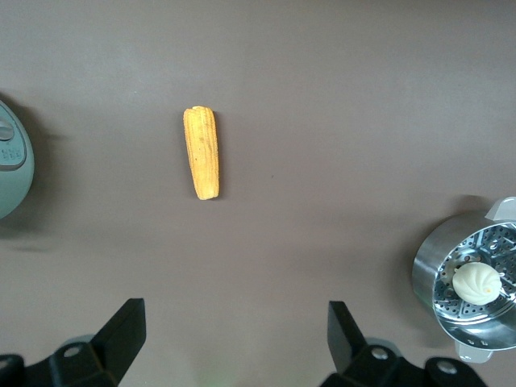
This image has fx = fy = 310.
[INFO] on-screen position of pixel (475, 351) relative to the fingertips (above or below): below
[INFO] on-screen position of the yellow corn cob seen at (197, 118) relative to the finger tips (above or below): above
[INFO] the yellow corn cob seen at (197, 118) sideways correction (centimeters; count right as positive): -8.6
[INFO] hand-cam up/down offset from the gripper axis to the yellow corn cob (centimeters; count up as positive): +14.2
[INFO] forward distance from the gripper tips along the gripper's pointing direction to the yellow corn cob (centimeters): 35.9
